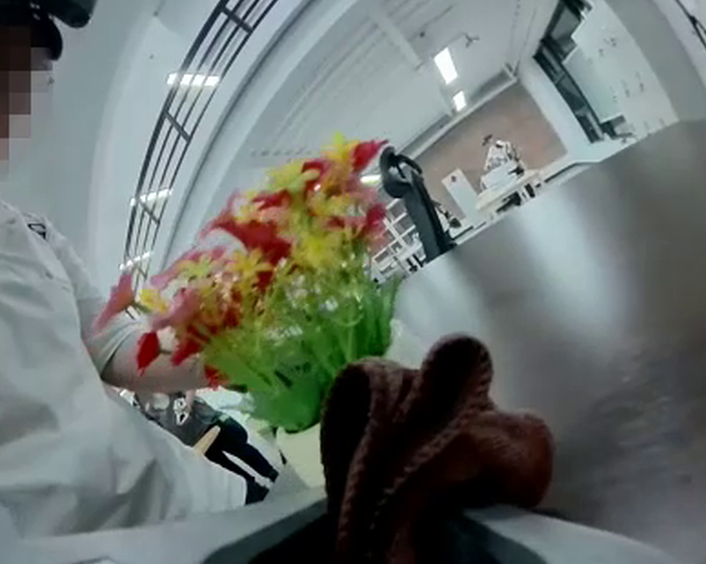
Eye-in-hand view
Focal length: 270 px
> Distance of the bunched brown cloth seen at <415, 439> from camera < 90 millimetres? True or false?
True.
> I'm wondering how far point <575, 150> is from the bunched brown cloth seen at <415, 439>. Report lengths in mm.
7069 millimetres.
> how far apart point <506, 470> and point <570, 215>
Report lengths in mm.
426 millimetres.
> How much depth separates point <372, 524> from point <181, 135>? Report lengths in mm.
2870 millimetres.
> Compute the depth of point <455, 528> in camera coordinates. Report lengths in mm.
60 millimetres.
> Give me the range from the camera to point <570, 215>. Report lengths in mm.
347 millimetres.
